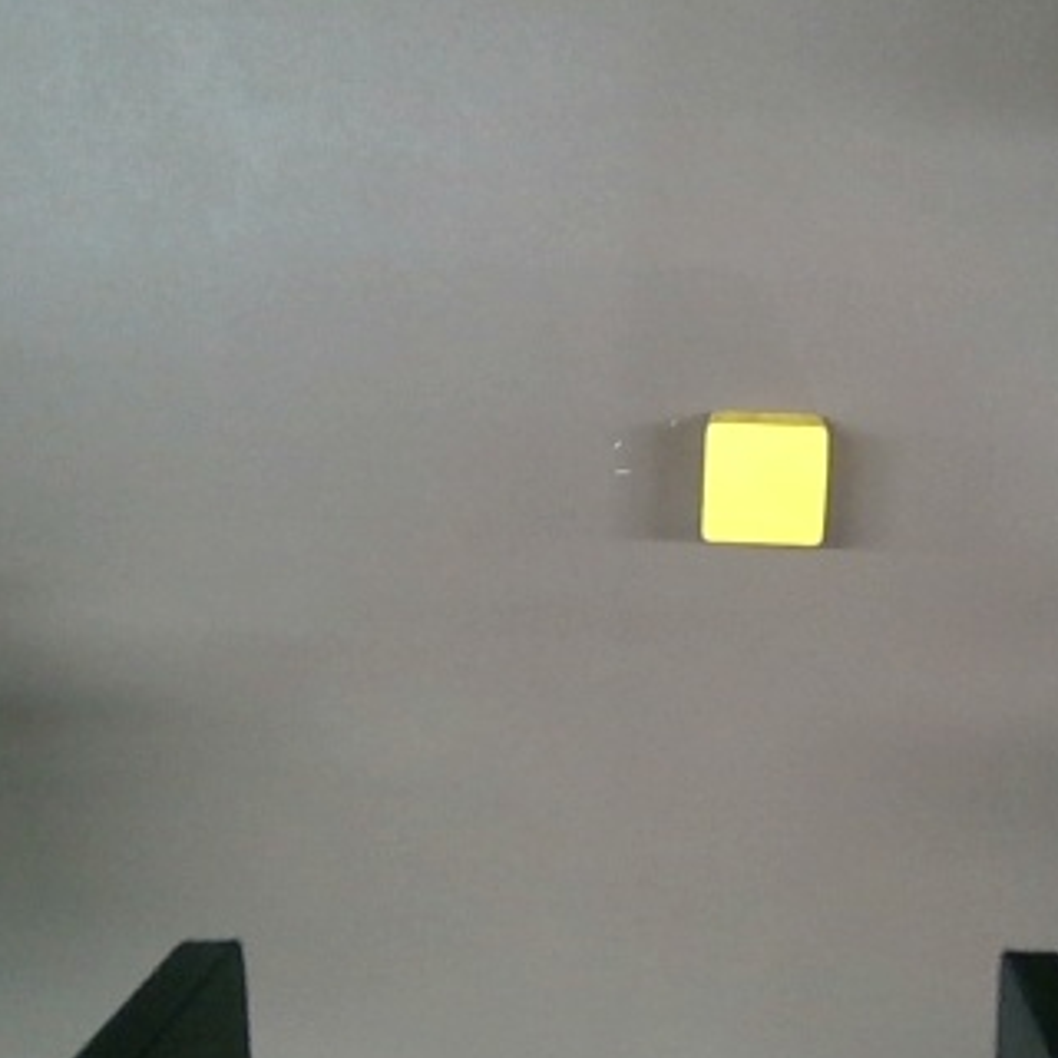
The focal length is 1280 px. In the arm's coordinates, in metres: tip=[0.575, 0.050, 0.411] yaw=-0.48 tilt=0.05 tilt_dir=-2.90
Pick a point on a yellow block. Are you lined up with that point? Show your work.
Yellow block: pixel (765, 461)
Where the gripper would land: (716, 535)
Error right in the picture ~ 0.020 m
Error up in the picture ~ 0.031 m
Picture right, in the arm's axes = (cos(yaw), sin(yaw)) = (cos(-0.48), sin(-0.48)) = (0.887, -0.462)
Picture up, in the arm's axes = (-sin(yaw), cos(yaw)) = (0.462, 0.887)
Move = error right * picture right + error up * picture up = 0.020 * (0.887, -0.462) + 0.031 * (0.462, 0.887) = (0.032, 0.018) m
Target = tip + move = (0.575, 0.050) + (0.032, 0.018) = (0.607, 0.068) m
Distance to move = sqrt(0.032**2 + 0.018**2) = 0.037 m
Lined up (within 0.02 m)? 0.037 >= 0.02, so no
